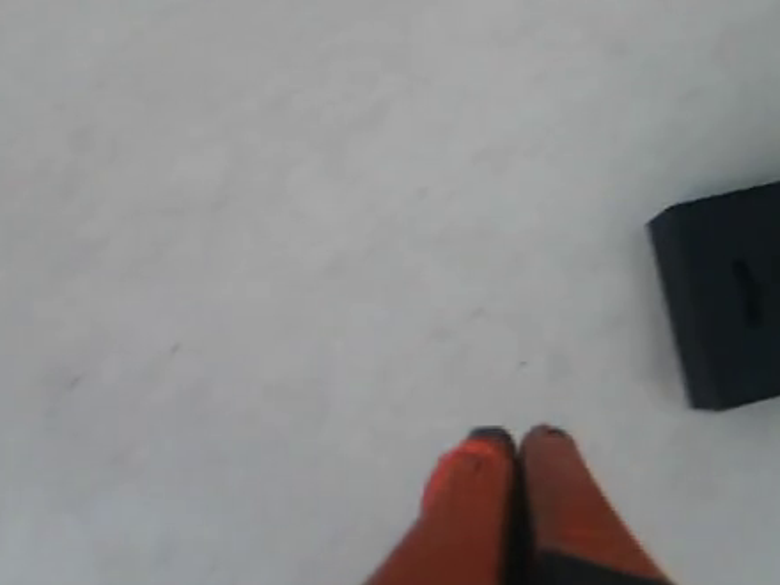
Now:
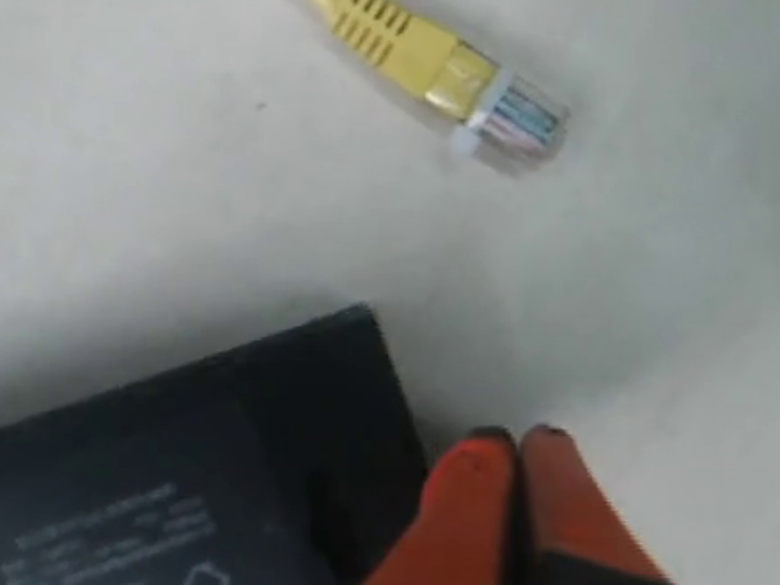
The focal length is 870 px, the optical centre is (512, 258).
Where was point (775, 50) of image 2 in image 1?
out of view
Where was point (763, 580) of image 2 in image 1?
out of view
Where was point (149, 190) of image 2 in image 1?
out of view
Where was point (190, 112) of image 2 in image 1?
out of view
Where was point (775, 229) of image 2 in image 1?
out of view
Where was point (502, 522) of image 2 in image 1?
on the gripper
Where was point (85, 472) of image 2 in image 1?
out of view
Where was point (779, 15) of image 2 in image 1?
out of view
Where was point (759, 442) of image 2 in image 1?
out of view
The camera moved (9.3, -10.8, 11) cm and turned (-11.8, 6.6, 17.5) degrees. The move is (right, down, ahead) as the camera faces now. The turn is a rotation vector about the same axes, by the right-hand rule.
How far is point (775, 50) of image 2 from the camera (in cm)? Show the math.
In image 1: out of view, so can't triangulate
Estimated depth: about 15.4 cm
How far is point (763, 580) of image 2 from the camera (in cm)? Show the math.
In image 1: out of view, so can't triangulate
Estimated depth: about 15.5 cm
